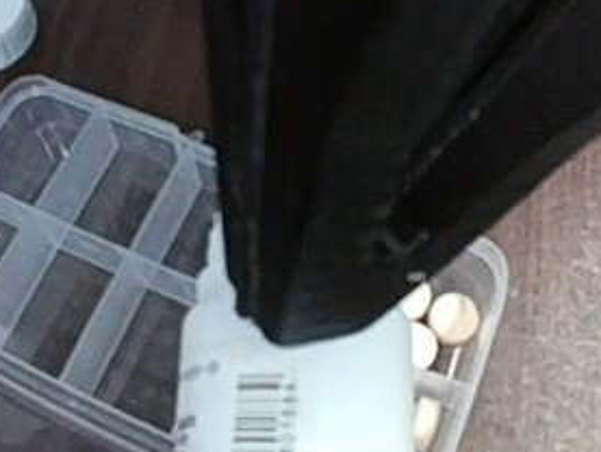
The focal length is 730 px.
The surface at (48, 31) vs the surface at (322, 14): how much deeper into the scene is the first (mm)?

154

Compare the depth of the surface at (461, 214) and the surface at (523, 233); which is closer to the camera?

surface at (461, 214)

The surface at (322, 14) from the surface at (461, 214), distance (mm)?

31

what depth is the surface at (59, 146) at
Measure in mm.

176

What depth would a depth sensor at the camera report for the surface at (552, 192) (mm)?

178

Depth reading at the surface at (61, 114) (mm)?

177

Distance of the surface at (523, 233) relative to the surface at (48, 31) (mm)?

144

